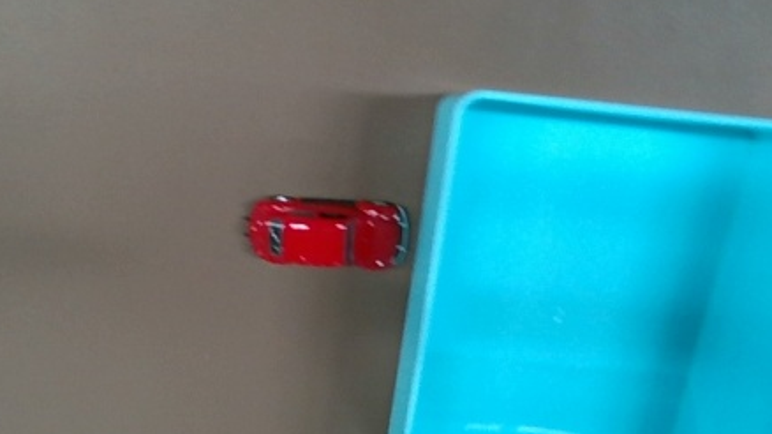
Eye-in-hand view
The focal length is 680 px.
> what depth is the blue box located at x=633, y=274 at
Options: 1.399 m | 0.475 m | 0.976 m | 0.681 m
0.475 m
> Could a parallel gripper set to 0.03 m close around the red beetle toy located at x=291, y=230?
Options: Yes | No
No
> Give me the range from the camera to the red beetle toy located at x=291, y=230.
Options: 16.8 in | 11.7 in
16.8 in
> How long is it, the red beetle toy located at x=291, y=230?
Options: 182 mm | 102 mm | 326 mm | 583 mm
102 mm
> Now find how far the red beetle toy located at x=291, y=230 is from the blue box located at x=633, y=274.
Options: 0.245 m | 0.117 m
0.245 m
